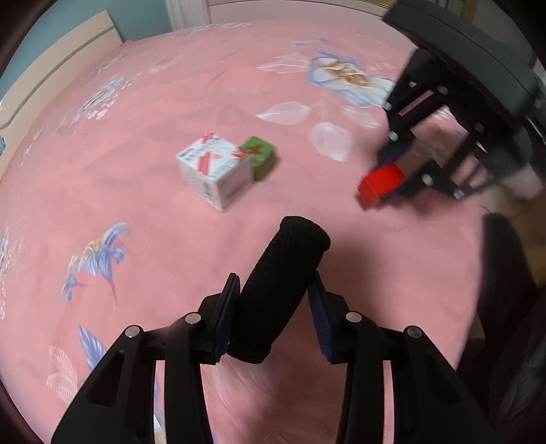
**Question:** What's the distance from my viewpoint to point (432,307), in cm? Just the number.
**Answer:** 13.5

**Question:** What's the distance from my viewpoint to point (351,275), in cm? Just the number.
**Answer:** 15.4

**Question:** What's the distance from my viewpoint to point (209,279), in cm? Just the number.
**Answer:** 15.6

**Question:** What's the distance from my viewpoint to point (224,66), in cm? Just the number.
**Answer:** 30.4

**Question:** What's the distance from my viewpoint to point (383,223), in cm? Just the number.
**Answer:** 17.2

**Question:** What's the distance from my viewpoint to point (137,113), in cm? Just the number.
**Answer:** 26.6

